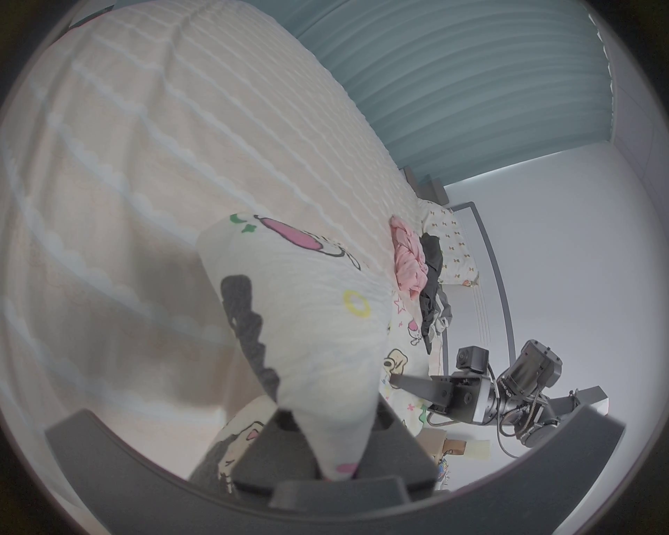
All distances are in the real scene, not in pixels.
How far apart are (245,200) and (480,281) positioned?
4.586 feet

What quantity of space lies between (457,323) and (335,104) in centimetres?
136.7

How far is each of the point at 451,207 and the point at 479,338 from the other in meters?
1.132

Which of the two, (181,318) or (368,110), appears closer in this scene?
(181,318)

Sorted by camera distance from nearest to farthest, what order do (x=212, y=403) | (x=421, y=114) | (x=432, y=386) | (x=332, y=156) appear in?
(x=212, y=403), (x=432, y=386), (x=332, y=156), (x=421, y=114)

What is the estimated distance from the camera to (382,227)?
541 millimetres

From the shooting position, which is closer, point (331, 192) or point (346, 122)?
point (331, 192)

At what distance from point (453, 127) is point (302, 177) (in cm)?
147.9

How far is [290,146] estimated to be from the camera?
289 millimetres

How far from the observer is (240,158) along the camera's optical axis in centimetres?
20.2

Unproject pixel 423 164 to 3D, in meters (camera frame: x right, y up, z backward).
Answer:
(0.842, 0.966, -1.447)

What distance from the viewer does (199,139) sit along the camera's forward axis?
15.7 cm

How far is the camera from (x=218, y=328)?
0.147 metres

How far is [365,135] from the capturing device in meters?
0.718

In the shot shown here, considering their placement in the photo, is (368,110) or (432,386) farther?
(368,110)

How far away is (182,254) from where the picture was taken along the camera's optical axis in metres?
0.135

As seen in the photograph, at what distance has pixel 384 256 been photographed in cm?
49.4

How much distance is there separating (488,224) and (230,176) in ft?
5.425

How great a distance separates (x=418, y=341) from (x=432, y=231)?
3.657ft

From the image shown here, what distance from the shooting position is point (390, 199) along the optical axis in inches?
27.77

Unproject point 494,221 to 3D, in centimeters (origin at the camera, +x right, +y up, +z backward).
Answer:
(126.1, 36.9, -110.5)

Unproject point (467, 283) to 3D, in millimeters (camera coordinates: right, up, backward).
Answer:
(901, -108, -1051)

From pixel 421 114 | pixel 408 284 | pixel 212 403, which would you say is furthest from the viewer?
pixel 421 114
